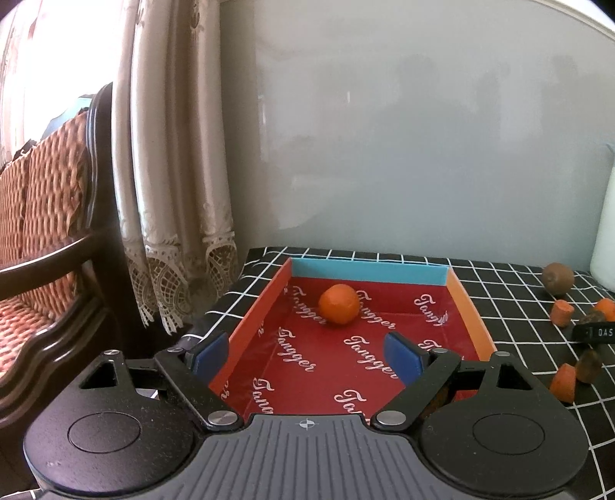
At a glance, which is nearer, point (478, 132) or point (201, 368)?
point (201, 368)

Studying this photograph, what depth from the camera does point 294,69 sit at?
416mm

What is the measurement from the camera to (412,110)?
39.4 cm

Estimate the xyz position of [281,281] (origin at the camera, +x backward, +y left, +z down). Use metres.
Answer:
(-0.268, 0.025, 0.014)

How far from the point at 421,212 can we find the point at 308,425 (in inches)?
17.80

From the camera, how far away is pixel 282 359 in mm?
235

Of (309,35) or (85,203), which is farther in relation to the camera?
(85,203)

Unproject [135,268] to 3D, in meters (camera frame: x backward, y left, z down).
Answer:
(-0.448, 0.308, 0.003)

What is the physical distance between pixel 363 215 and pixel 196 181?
299mm

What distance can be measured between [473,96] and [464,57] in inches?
2.89

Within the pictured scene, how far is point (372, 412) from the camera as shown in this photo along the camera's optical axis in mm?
178

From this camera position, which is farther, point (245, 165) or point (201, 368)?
point (245, 165)

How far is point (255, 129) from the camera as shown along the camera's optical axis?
0.474 metres

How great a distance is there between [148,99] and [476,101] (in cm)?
52.5

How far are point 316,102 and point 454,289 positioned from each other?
0.374m

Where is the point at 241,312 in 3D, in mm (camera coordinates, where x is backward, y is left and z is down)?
(-305, 72, 50)

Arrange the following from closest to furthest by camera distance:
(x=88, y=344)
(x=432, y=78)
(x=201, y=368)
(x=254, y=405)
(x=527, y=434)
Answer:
(x=527, y=434) → (x=201, y=368) → (x=254, y=405) → (x=432, y=78) → (x=88, y=344)

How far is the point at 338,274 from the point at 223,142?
0.329 metres

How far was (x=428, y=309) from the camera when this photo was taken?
282 mm

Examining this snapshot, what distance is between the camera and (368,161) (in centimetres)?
44.5

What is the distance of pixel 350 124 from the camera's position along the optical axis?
431 millimetres

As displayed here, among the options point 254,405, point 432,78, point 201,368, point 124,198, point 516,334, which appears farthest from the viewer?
point 124,198

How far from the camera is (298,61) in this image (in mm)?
409
